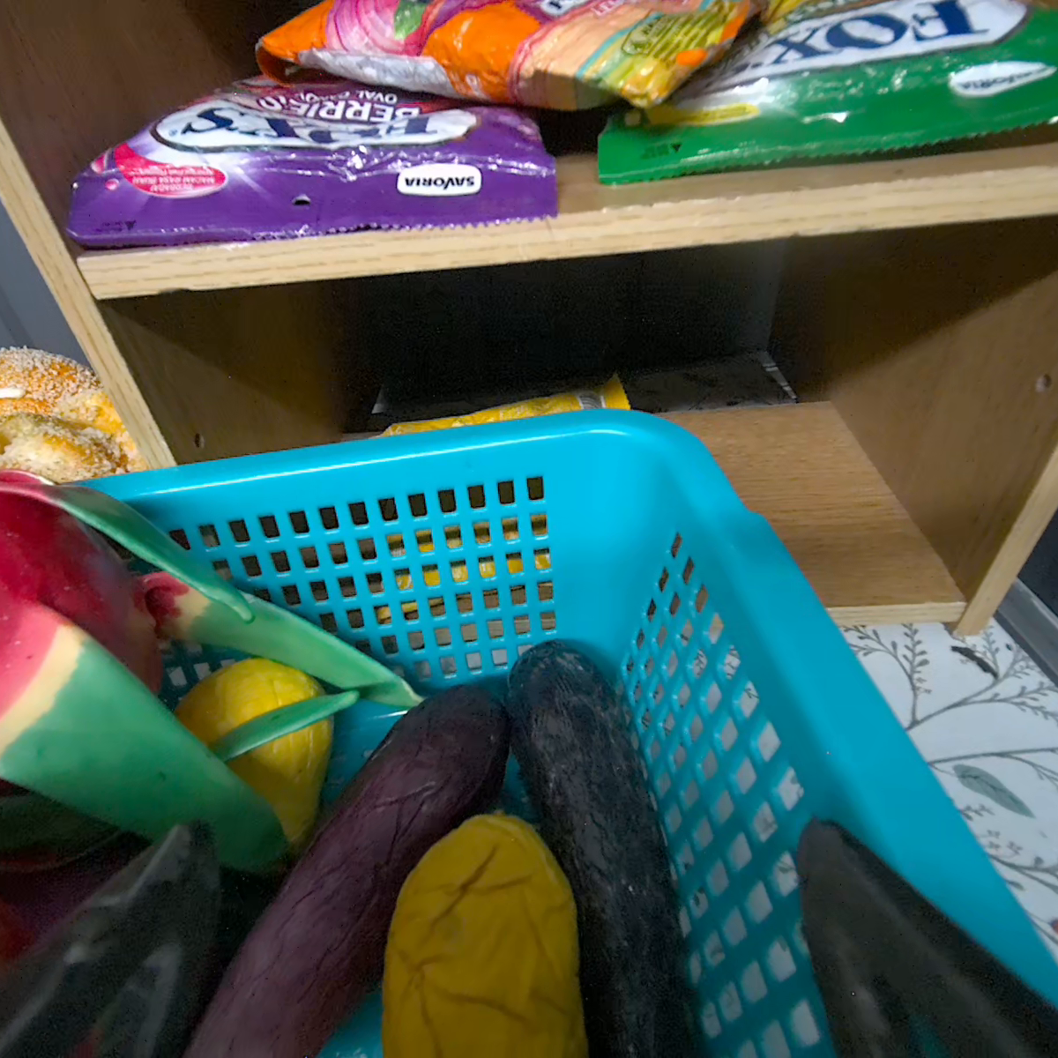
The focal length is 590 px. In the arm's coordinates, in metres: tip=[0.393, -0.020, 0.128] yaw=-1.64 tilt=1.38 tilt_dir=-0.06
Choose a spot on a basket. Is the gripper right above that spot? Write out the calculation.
Basket: at (457, 545)
Going straight down, the gripper lands at: (522, 982)
Gap right in the picture: about -0.022 m
Gap up in the picture: about 0.127 m
Picture right, in the arm's axes = (cos(yaw), sin(yaw)) = (cos(-1.64), sin(-1.64)) = (-0.069, -0.998)
Picture up, in the arm's axes = (-sin(yaw), cos(yaw)) = (0.998, -0.069)
Move = gap right * picture right + gap up * picture up = -0.022 * (-0.069, -0.998) + 0.127 * (0.998, -0.069) = (0.128, 0.013) m
Target = tip + move = (0.393, -0.020) + (0.128, 0.013) = (0.521, -0.007) m
Length of the move = sqrt(0.128^2 + 0.013^2) = 0.129 m
Lined up (within 0.02 m)? 0.129 >= 0.02, so no
